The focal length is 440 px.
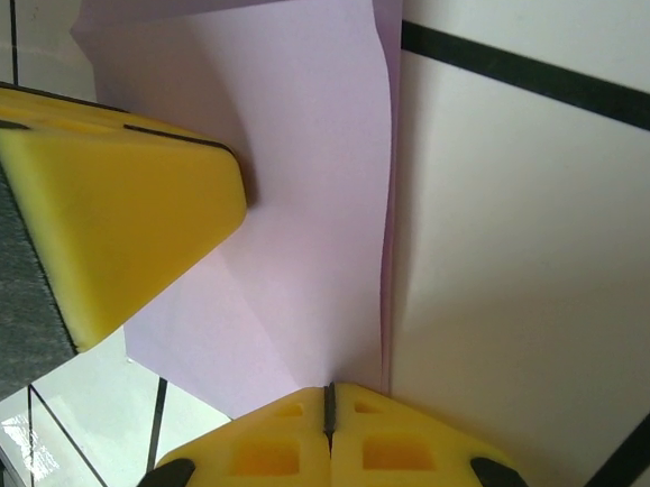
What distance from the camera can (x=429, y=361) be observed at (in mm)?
80

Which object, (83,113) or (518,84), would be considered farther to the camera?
(83,113)

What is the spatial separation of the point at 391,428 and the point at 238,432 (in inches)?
0.97

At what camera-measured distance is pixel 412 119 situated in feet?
0.236

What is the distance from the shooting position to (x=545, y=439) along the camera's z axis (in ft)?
0.230

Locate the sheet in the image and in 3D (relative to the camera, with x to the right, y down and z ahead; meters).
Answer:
[299,199], at (-0.005, -0.009, 0.090)

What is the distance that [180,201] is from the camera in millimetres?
78

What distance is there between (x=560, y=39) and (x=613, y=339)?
1.62 inches

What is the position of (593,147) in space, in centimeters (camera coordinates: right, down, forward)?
(3.5, -1.3, 5.8)

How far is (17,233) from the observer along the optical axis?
63 millimetres

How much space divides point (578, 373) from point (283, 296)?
5.8cm

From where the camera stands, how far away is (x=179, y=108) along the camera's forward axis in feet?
0.347

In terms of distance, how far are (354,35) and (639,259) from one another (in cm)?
5.5

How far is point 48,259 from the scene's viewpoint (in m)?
0.064

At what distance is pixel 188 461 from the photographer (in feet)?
0.208

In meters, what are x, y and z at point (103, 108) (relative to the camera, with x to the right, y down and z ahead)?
(-0.053, -0.032, 0.105)

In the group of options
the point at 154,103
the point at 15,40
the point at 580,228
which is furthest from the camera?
the point at 15,40
